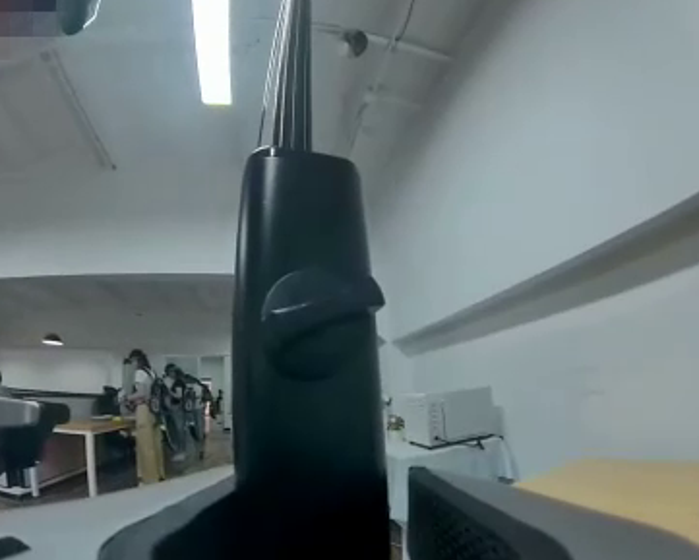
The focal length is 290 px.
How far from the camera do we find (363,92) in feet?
7.227

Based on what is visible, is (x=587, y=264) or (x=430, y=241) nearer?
(x=587, y=264)

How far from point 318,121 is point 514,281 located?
216.9 cm

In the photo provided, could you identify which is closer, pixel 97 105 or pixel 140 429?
pixel 97 105

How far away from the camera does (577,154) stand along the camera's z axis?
3.358 feet

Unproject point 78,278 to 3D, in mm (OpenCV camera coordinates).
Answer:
(-2801, -114, 2377)

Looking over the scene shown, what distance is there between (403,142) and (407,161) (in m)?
0.235

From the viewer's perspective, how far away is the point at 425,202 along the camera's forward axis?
226.8 centimetres

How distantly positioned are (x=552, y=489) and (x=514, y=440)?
2.720ft

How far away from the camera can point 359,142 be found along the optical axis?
8.704ft

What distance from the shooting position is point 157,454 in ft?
8.262

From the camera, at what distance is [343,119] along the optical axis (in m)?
2.560

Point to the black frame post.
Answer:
(304, 336)

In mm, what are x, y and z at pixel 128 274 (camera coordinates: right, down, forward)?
(-2159, -116, 2467)

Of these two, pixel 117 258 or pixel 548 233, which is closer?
pixel 548 233

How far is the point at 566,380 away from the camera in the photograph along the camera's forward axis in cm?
111.8

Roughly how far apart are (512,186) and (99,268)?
3474mm

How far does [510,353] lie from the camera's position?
1492mm
